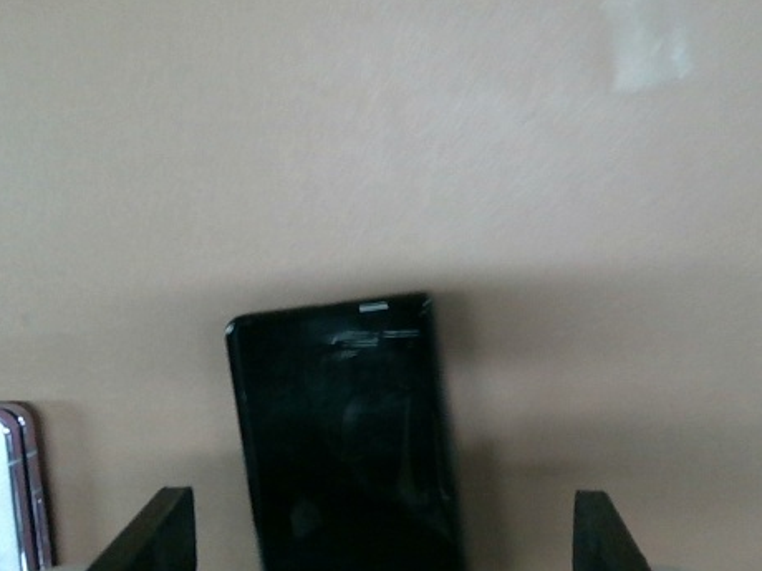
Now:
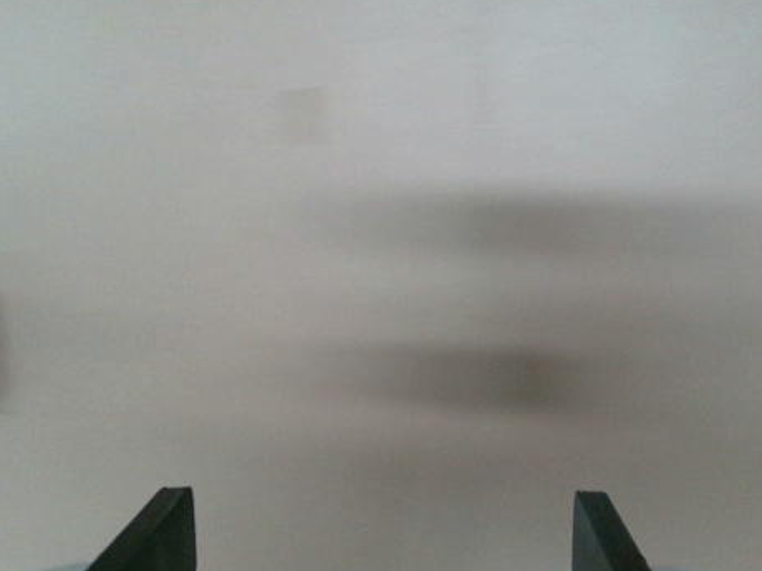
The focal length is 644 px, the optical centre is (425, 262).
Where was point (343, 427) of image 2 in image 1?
[728, 563]
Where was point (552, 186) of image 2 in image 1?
out of view
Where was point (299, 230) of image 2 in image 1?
[644, 232]
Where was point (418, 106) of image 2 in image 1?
out of view
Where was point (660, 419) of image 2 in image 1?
out of view
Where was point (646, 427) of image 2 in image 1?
out of view
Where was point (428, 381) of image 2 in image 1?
out of view
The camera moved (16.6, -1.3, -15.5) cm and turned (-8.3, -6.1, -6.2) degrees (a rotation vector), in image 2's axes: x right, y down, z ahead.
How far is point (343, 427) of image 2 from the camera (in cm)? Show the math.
In image 1: (728, 563)
Lens distortion: small
With the camera's turn undone = (728, 563) rotated by (8.3, 6.1, 6.2) degrees = (765, 502)
Disparity in x = 765 − 343 = 422 px
Pixels from centre = 765 − 425 = 340 px
Depth = (focal length × move right − pixels from centre × move ahead) ÷ disparity = (644 × 16.6 − 340 × (-15.5)) ÷ 422 = (10690.4 − (-5270)) ÷ 422 = 15960.4 ÷ 422 = 37.8 cm
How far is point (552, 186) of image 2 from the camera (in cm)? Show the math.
In image 1: out of view, so can't triangulate
Estimated depth ≈ 32.5 cm
